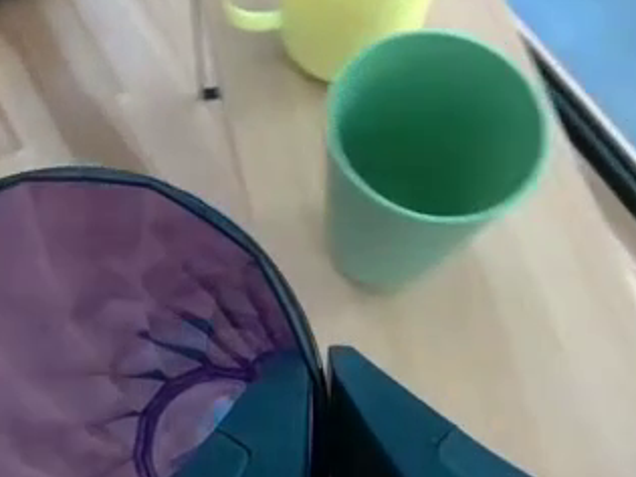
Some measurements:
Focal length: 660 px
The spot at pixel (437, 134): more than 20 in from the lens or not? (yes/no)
No.
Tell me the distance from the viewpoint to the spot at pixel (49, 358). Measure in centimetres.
12.2 cm.
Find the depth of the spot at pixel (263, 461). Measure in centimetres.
6.6 cm.
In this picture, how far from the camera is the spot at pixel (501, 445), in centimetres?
33.0 cm.
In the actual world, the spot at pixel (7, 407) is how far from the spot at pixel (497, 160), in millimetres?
226 mm.
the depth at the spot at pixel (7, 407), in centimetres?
11.9 cm.
